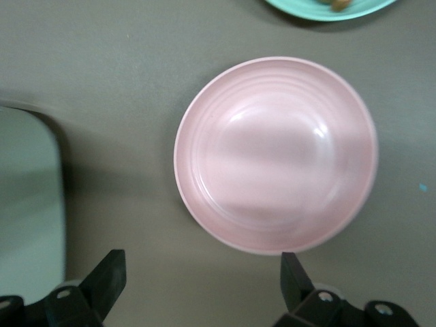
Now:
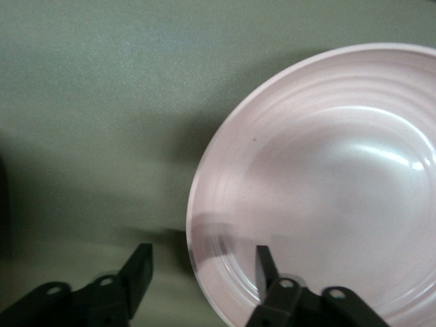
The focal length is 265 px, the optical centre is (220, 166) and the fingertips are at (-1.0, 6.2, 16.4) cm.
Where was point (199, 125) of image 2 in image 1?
[179, 110]
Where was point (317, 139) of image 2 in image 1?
[249, 113]
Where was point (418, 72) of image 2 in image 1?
[298, 70]
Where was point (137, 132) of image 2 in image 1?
[145, 117]
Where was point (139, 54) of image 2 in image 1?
[142, 72]
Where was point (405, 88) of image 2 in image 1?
[295, 80]
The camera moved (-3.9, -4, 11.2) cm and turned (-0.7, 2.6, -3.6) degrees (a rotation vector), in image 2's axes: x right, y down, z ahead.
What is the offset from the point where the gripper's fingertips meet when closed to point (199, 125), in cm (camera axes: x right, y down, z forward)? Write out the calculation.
Match in image 1: (179, 110)
Lens distortion: small
Without the rotation = (179, 110) rotated by (0.7, -2.6, 3.6) degrees = (170, 103)
Disparity in x = 170 − 199 = -29 px
Pixels from centre = 170 − 220 = -50 px
Depth = (focal length × move right − pixels from centre × move ahead) / disparity = (265 × (-3.9) − (-50) × 11.2) / (-29) = (-1033.5 − (-560)) / (-29) = -473.5 / (-29) = 16.3 cm
Right of the camera = (x − centre x) × depth / focal length = (199 − 220) × 16.3 / 265 = -1.3 cm
Down from the camera = (y − centre y) × depth / focal length = (125 − 166) × 16.3 / 265 = -2.5 cm
Offset = (right, down, depth) − fingertips = (-1.3, -2.5, 16.3) − (-1.0, 6.2, 16.4) = (-0.3, -8.7, -0.1) cm
Is that point where the fingertips would close? no
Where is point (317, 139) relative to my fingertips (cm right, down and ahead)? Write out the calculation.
Match in image 1: (249, 113)
Lens distortion: small
Without the rotation = (249, 113) rotated by (0.7, -2.6, 3.6) degrees = (240, 111)
Disparity in x = 240 − 317 = -77 px
Pixels from centre = 240 − 220 = 20 px
Depth = (focal length × move right − pixels from centre × move ahead) / disparity = (265 × (-3.9) − 20 × 11.2) / (-77) = (-1033.5 − 224) / (-77) = -1257.5 / (-77) = 16.3 cm
Right of the camera = (x − centre x) × depth / focal length = (317 − 220) × 16.3 / 265 = 6.0 cm
Down from the camera = (y − centre y) × depth / focal length = (139 − 166) × 16.3 / 265 = -1.7 cm
Offset = (right, down, depth) − fingertips = (6.0, -1.7, 16.3) − (-1.0, 6.2, 16.4) = (7.0, -7.9, -0.1) cm
Is that point where the fingertips would close? no
